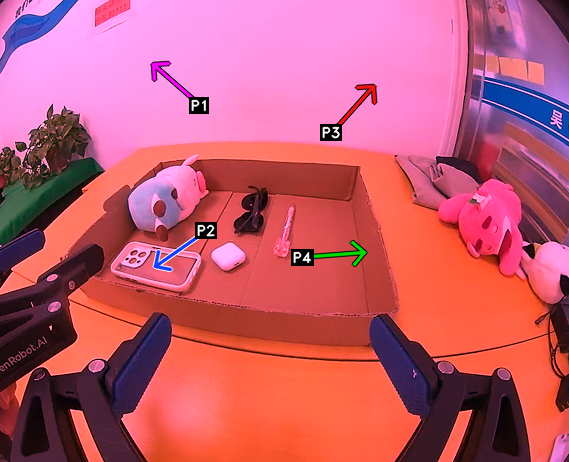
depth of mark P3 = 71 cm
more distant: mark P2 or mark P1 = Mark P1
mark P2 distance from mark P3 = 86 cm
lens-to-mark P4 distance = 37 cm
